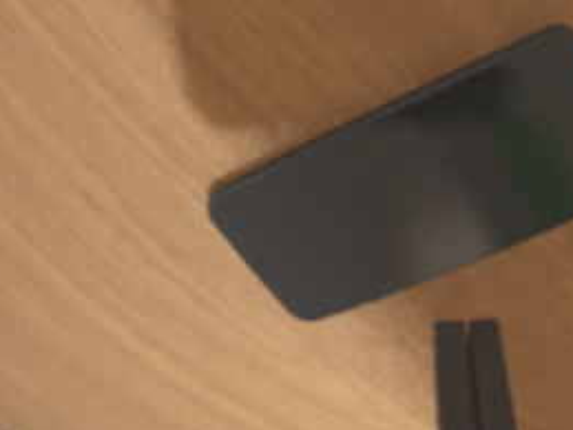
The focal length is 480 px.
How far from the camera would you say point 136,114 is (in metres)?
0.177

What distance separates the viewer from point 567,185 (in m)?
0.147

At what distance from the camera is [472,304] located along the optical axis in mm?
197

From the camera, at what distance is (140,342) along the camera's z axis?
26.0 cm

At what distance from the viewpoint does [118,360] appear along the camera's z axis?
27.7 centimetres

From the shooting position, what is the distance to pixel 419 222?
0.551 ft

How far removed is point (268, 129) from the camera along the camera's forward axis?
0.553ft

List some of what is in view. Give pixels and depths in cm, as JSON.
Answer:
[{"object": "phone", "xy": [430, 180], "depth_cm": 15.7}]
